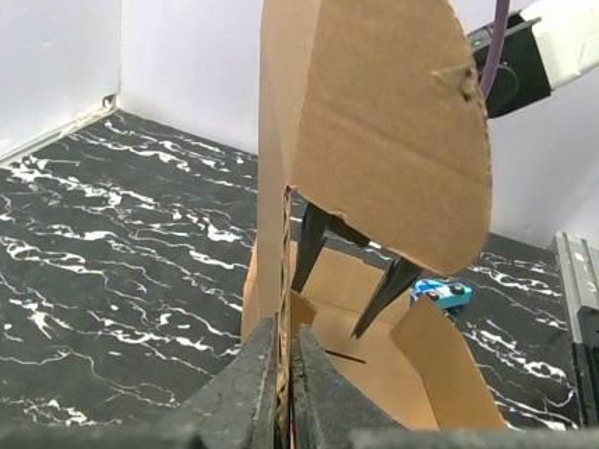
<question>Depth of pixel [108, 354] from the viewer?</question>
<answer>45.3 centimeters</answer>
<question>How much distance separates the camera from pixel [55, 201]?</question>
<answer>63.4 centimeters</answer>
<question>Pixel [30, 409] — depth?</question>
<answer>39.4 centimeters</answer>
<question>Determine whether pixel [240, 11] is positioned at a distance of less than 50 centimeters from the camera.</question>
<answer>Nope</answer>
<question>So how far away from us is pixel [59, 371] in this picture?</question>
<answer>42.8 centimeters</answer>
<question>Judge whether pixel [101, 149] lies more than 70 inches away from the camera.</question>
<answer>Nope</answer>
